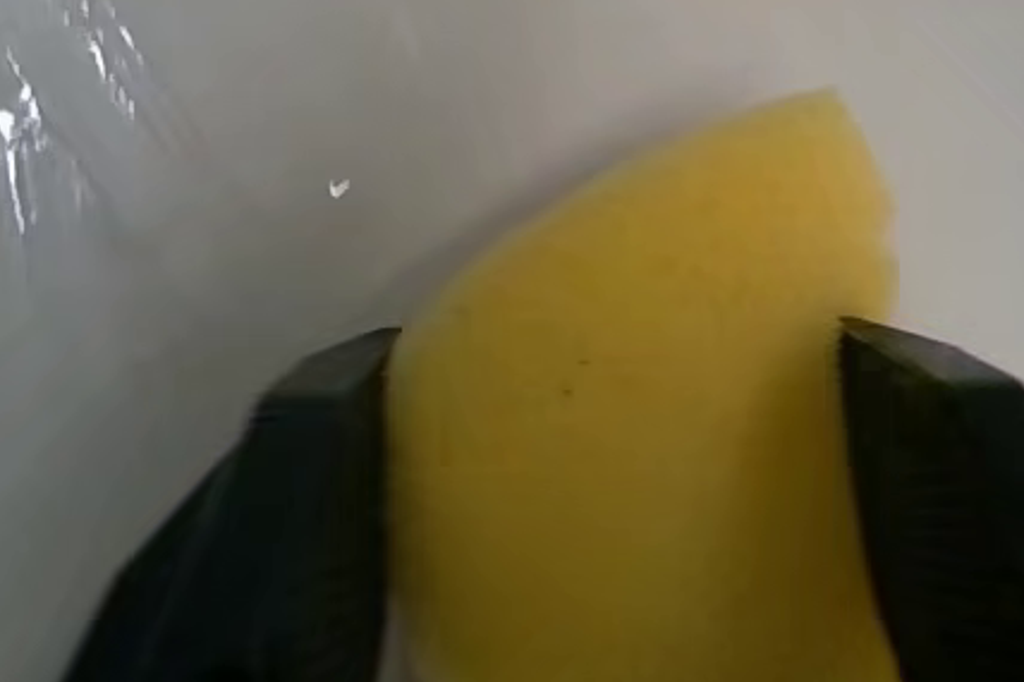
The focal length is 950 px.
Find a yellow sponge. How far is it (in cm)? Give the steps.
Position in the image: (654, 652)
Opposite edges: (394, 522), (844, 474)
Size in the image = sqrt((844 - 394)^2 + (522 - 474)^2) = 453 px
Actual size: about 4.2 cm
Depth = focal length * actual size / size in the image = 950 * 4.2 / 453 = 8.8 cm
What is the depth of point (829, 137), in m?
0.102
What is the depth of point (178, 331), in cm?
9.9
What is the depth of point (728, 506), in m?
0.086
